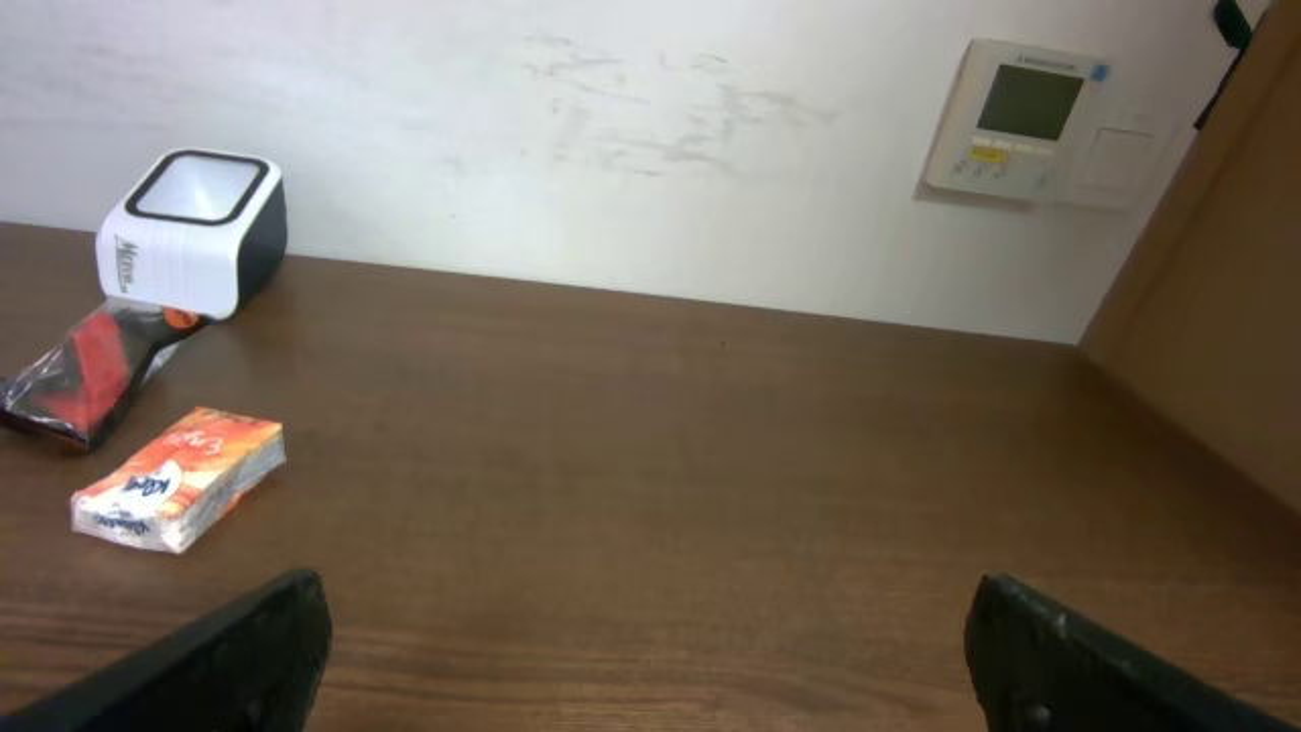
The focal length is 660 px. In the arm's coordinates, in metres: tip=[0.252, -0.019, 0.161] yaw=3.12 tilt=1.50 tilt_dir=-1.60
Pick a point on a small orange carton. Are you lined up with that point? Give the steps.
Small orange carton: pixel (165, 497)
Going straight down, the gripper lands: below the picture
Offset right in the picture ≈ -0.190 m
Offset up in the picture ≈ 0.155 m
Picture right, in the arm's axes = (cos(yaw), sin(yaw)) = (cos(3.12), sin(3.12)) = (-1.000, 0.022)
Picture up, in the arm's axes = (-sin(yaw), cos(yaw)) = (-0.022, -1.000)
Move = offset right × picture right + offset up × picture up = -0.190 × (-1.000, 0.022) + 0.155 × (-0.022, -1.000) = (0.187, -0.159) m
New position = tip + move = (0.252, -0.019) + (0.187, -0.159) = (0.439, -0.178) m
Length of the move = √(0.187² + (-0.159)²) = 0.245 m
Lined up (within 0.02 m)? 0.245 ≥ 0.02, so no
